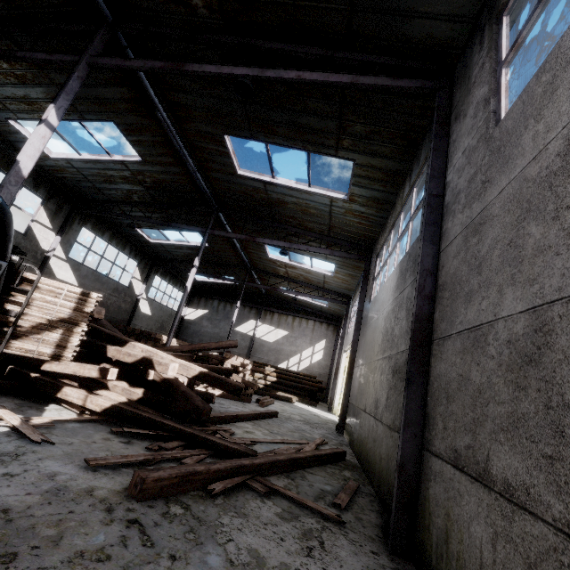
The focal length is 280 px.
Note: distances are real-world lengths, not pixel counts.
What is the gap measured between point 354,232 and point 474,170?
875cm

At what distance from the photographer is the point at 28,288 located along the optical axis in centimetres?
356

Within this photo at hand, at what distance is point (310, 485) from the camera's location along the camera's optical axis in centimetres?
474

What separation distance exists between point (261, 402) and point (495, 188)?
1202 centimetres

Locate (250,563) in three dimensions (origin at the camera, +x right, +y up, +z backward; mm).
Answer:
(-305, -2474, -2533)

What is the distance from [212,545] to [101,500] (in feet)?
4.08

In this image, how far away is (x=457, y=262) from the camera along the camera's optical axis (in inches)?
141

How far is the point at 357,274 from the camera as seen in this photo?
16.5 m

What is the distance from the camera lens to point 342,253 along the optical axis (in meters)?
13.1

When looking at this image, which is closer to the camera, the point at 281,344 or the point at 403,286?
the point at 403,286

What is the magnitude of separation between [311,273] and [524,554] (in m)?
17.4

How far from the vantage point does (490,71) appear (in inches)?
147

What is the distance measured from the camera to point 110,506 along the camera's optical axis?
9.35 feet

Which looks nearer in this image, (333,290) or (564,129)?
(564,129)

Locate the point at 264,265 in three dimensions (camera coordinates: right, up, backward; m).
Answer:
(-1.46, 1.40, -20.80)

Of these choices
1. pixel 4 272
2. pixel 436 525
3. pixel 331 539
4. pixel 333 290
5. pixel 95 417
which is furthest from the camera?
pixel 333 290

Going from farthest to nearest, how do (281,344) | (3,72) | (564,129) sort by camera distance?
(281,344) → (3,72) → (564,129)

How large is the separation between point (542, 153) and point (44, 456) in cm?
610

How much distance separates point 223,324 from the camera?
95.2ft

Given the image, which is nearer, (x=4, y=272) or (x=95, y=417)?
(x=4, y=272)

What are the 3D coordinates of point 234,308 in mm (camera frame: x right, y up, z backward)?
(-5198, -2438, -29438)

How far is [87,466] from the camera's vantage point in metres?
3.54

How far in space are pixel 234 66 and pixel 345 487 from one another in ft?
27.8
